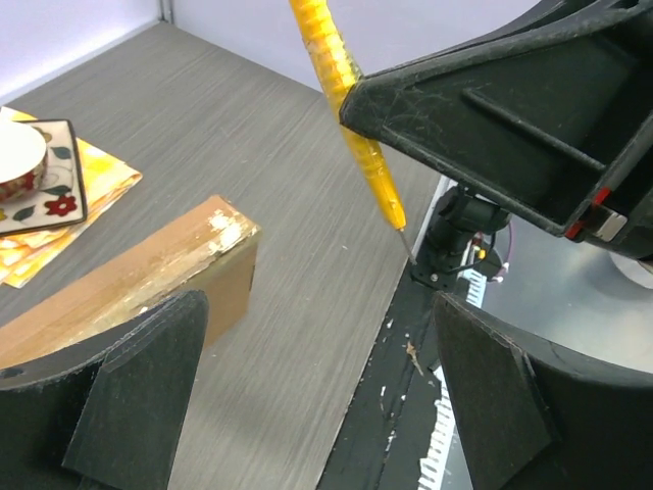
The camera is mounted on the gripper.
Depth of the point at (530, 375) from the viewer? 79 millimeters
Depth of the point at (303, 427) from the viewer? 460 millimeters
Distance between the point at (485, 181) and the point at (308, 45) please 70 millimeters
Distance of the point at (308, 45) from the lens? 121 millimeters
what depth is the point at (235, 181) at 656 millimeters
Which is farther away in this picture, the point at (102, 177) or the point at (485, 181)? the point at (102, 177)
